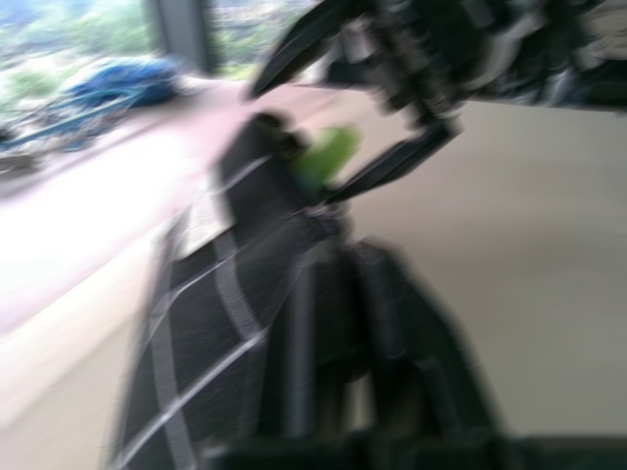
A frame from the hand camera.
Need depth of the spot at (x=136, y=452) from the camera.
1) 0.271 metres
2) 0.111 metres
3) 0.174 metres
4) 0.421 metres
2) 0.111 metres
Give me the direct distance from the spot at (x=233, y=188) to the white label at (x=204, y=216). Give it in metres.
0.018 metres
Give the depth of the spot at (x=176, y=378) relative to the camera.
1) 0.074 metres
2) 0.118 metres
2) 0.118 metres
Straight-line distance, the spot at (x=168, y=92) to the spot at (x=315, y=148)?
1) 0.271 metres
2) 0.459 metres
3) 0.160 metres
2) 0.459 metres
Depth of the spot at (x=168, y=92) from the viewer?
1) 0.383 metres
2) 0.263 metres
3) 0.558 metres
3) 0.558 metres
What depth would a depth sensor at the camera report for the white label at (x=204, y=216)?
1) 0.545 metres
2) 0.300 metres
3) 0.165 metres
3) 0.165 metres
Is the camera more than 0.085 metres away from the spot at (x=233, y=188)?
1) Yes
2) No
1) Yes
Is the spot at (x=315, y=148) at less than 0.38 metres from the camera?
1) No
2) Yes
2) Yes
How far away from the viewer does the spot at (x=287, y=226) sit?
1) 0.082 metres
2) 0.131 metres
2) 0.131 metres
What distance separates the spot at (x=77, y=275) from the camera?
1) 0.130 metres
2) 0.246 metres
2) 0.246 metres
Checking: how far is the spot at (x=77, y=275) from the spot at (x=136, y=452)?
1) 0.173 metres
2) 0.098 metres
1) 0.173 metres
